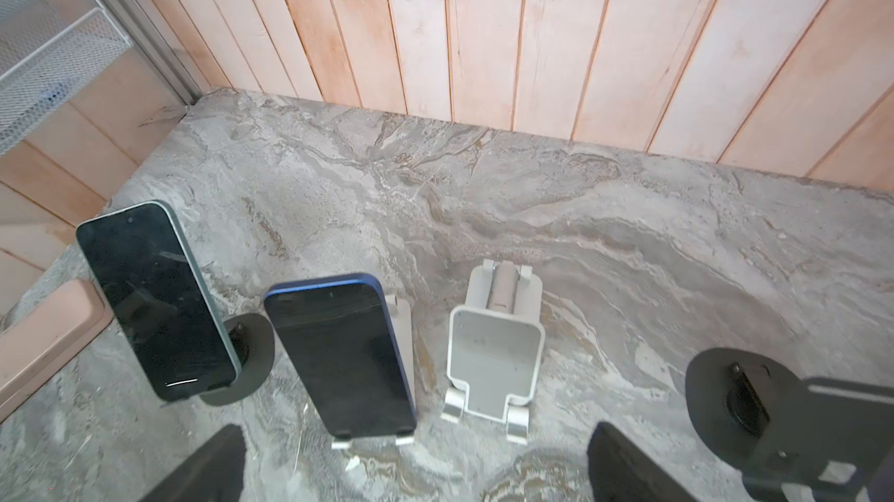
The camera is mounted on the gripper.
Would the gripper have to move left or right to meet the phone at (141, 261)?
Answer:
left
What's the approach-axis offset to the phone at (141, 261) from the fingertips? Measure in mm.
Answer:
169 millimeters
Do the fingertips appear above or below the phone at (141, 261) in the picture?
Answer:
below
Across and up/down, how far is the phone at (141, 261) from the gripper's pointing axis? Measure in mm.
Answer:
left by 199 millimeters and down by 45 millimeters
